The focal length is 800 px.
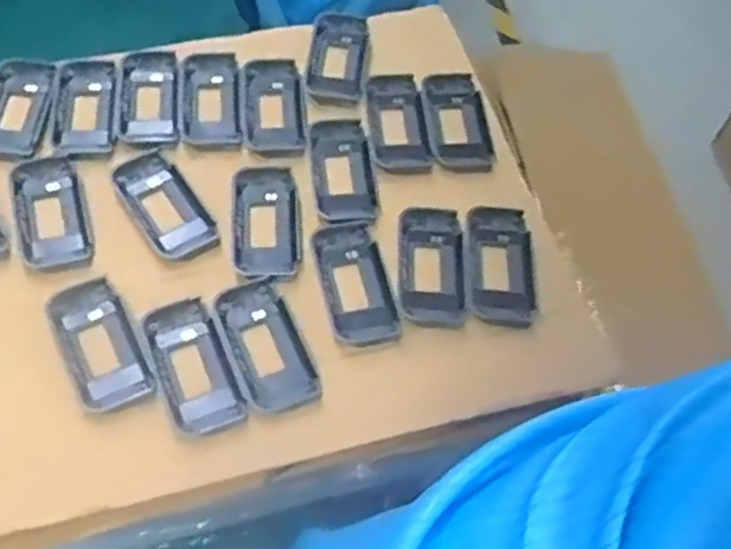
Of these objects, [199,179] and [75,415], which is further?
[199,179]

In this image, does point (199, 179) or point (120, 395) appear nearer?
point (120, 395)

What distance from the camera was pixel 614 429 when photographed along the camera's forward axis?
0.836 ft

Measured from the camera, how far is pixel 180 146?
0.48m

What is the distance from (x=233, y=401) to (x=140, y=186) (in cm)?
15.1

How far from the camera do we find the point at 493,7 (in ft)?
5.54

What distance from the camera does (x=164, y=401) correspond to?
395 millimetres

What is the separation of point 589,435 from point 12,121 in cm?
39.0

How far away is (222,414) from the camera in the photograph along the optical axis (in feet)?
1.30

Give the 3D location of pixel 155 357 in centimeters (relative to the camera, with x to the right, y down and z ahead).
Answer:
(-10.8, 4.3, 41.0)

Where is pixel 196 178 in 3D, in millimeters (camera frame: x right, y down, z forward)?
(-101, -57, 477)

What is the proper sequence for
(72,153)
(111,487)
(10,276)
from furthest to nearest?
(72,153) → (10,276) → (111,487)

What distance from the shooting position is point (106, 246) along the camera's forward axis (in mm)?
443

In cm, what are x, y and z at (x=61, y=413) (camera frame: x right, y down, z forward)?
(-15.0, 6.8, 39.1)

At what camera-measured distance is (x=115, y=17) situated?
66.1 cm

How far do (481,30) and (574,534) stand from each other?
156.6cm

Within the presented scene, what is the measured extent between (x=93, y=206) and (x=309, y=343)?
5.92 inches

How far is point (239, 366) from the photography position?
0.41 m

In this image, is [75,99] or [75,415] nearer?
[75,415]

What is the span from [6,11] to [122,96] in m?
0.23

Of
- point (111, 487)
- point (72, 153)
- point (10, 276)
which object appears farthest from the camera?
point (72, 153)

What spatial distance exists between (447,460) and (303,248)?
14.1 cm

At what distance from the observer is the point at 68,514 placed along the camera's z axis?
14.53 inches
